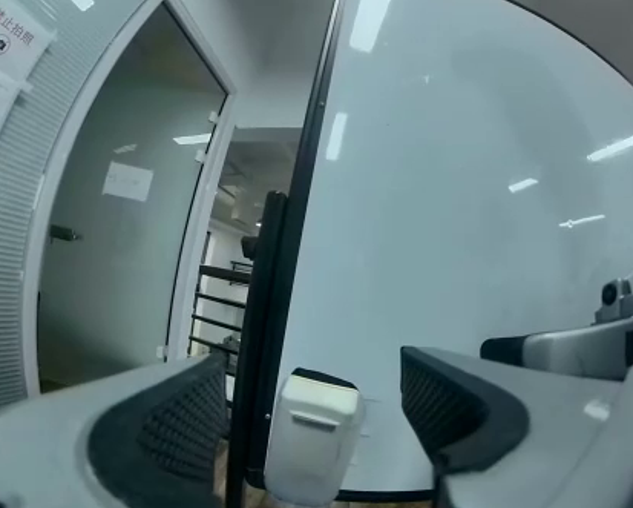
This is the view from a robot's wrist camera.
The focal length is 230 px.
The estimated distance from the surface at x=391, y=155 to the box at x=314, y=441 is 26.3 centimetres.
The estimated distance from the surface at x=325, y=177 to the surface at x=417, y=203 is 9.7 centimetres.
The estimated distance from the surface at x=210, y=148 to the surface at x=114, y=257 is 96.5 centimetres.
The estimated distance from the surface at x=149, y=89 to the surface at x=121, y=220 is 72.8 centimetres.
